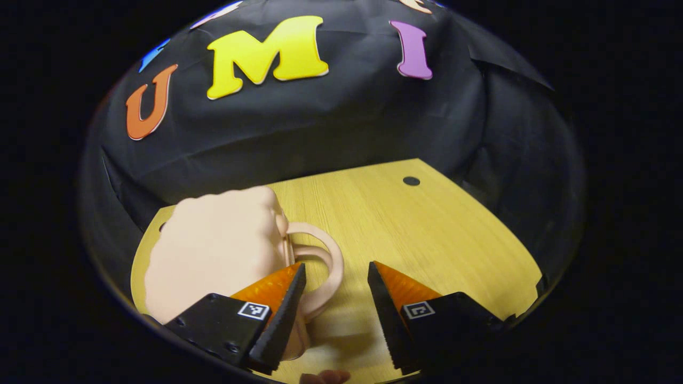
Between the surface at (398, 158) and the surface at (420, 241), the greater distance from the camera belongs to the surface at (398, 158).
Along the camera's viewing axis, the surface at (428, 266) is 24 cm out.
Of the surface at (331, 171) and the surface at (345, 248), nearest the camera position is the surface at (345, 248).
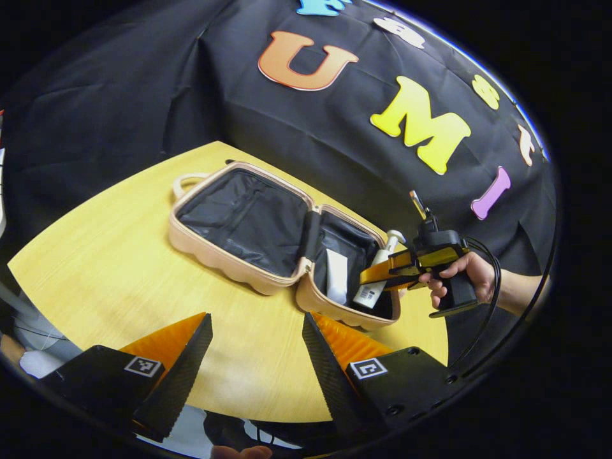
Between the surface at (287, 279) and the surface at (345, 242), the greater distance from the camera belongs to the surface at (345, 242).
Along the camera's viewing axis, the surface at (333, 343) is 10 cm out.
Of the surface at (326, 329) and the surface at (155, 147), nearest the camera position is the surface at (326, 329).
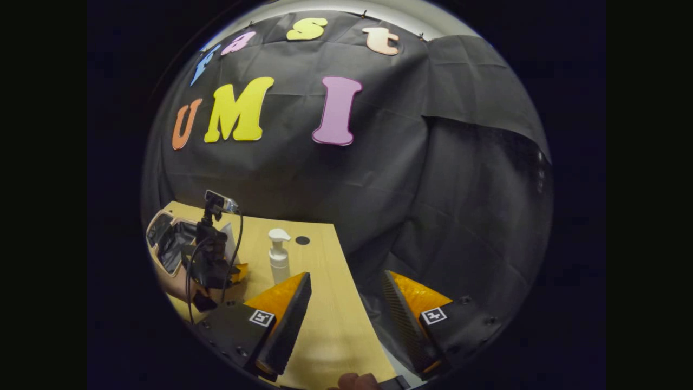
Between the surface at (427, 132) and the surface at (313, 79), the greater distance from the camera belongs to the surface at (427, 132).
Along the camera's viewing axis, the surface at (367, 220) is 85 cm out.
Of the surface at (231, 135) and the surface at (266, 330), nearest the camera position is the surface at (266, 330).
